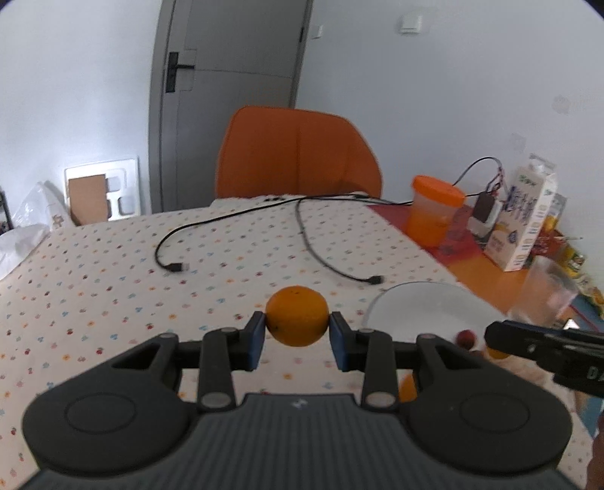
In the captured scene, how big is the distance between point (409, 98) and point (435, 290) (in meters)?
0.924

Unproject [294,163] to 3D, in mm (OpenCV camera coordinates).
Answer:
(-10, -236, 726)

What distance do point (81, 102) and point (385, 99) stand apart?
4.946ft

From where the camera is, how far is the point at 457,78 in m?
0.703

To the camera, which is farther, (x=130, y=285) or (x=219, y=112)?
(x=219, y=112)

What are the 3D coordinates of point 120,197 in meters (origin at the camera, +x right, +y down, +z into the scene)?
(-1.019, -0.308, 1.349)

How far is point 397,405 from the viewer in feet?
0.182

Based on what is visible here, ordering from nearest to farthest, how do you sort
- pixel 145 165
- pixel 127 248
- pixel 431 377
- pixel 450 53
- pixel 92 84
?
pixel 431 377, pixel 127 248, pixel 450 53, pixel 92 84, pixel 145 165

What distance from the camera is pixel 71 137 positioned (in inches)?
41.01

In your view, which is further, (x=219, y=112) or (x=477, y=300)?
(x=219, y=112)

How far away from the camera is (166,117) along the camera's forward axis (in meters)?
1.280

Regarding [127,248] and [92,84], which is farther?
[92,84]

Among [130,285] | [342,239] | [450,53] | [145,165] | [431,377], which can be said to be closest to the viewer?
[431,377]

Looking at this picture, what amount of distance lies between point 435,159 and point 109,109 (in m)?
1.560

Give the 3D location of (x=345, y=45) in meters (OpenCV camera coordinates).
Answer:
(0.236, -1.034, 1.116)

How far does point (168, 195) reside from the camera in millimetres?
1528

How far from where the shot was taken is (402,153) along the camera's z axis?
1003 mm

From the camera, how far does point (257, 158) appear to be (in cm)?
63.6

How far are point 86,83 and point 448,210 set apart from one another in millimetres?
1656

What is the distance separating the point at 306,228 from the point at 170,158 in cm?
132.5

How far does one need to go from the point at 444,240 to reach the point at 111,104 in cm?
159.2

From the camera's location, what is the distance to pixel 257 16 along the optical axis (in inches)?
45.93

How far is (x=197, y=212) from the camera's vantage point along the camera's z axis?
43.8 centimetres
